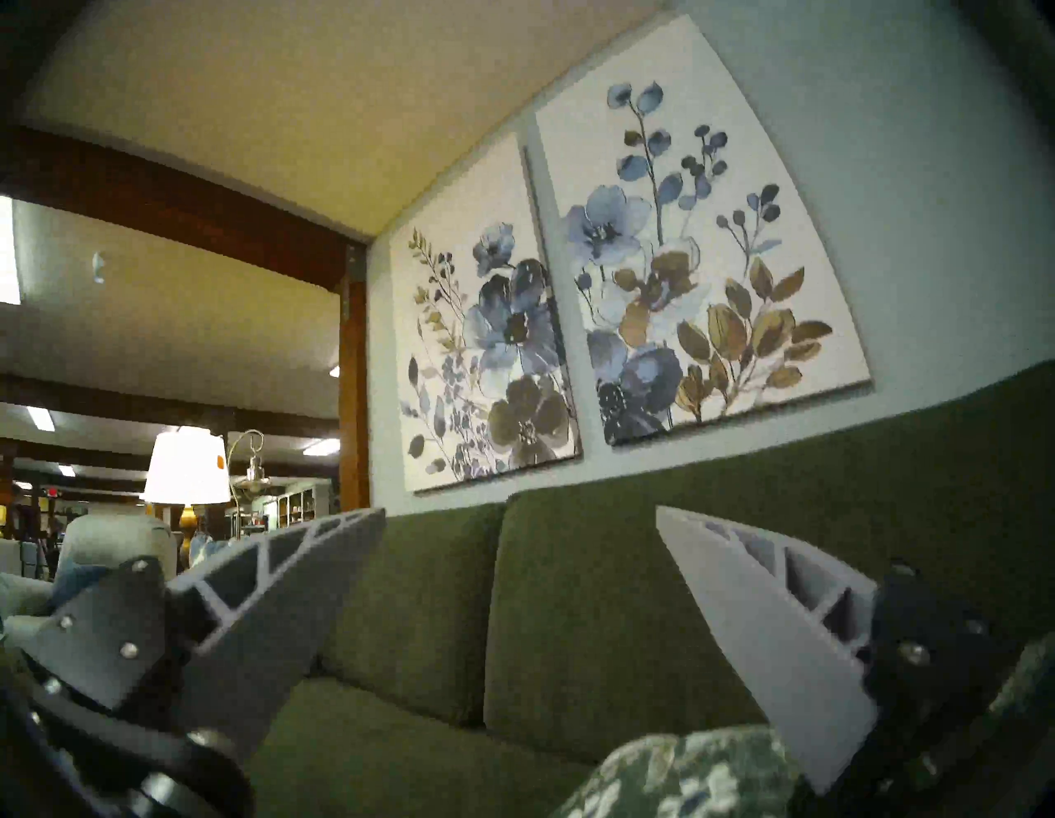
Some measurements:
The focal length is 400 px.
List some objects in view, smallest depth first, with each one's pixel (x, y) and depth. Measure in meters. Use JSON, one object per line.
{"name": "green sofa", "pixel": [483, 660], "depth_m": 0.705}
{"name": "floral canvas painting", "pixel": [709, 290], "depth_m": 0.924}
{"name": "blue pillow", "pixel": [199, 541], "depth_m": 1.009}
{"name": "floral canvas painting", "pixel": [485, 391], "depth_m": 1.368}
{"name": "white lamp", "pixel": [188, 467], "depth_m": 1.454}

